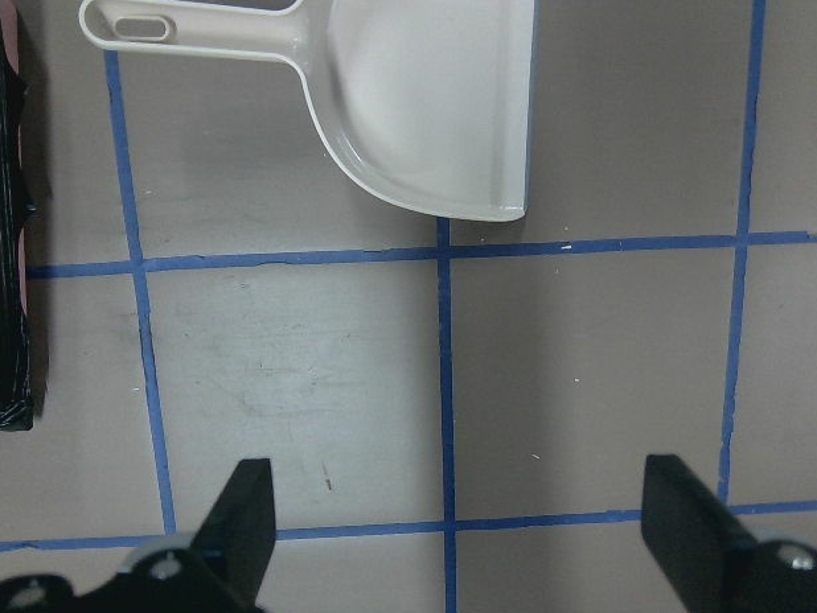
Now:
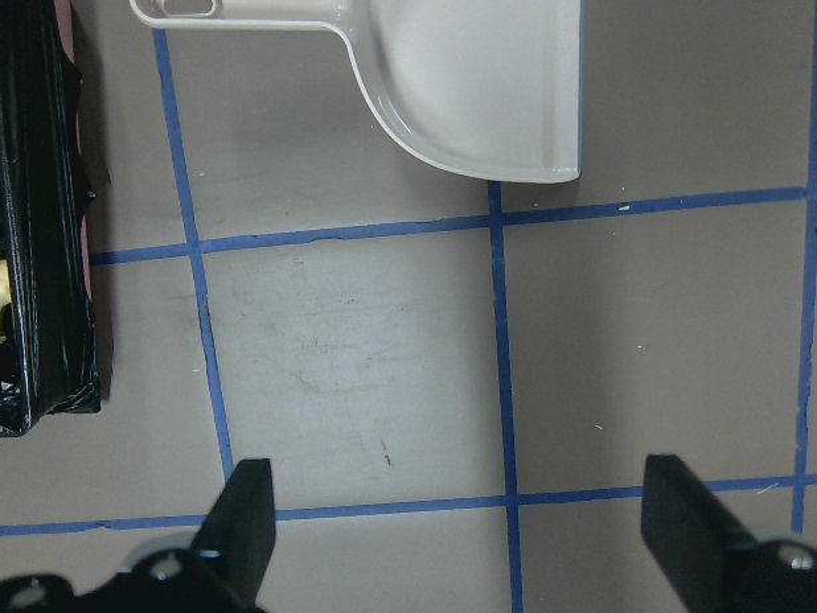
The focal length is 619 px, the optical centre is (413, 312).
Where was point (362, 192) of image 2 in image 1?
[313, 219]
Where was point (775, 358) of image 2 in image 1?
[702, 395]
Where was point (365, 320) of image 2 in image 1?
[310, 345]
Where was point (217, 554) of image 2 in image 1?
on the gripper
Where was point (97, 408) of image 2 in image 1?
[28, 426]
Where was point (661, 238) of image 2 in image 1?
[600, 277]
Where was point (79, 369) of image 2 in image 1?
[12, 385]
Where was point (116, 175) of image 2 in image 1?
[59, 188]
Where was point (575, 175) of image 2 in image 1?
[521, 213]
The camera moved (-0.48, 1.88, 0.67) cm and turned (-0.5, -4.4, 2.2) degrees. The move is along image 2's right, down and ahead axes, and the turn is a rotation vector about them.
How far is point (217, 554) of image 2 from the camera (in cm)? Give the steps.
Same point in image 1: it moves with the camera, so can't triangulate
Depth ≈ 10.3 cm
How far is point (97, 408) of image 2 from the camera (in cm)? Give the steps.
Same point in image 1: (28, 426)
Lens distortion: small
Corrected for the turn = (28, 426) rotated by (0.5, 4.4, -2.2) degrees = (96, 429)
Shift in y = 429 - 408 = 21 px
Pixels from centre = 429 - 312 = 117 px
Depth = (focal length · move down - pixels from centre · move ahead) / shift = (619 · 1.88 - 117 · 0.67) / 21 = (1163.72 - 78.39) / 21 = 1085.33 / 21 = 51.7 cm
